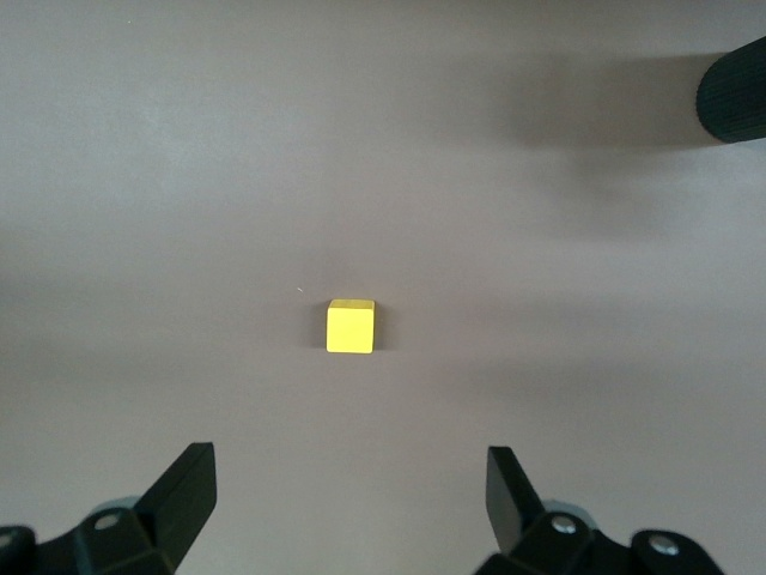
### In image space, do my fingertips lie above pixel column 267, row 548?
Yes.

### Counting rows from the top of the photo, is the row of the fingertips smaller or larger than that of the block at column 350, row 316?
Larger.

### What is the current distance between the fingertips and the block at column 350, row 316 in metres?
0.334 meters.

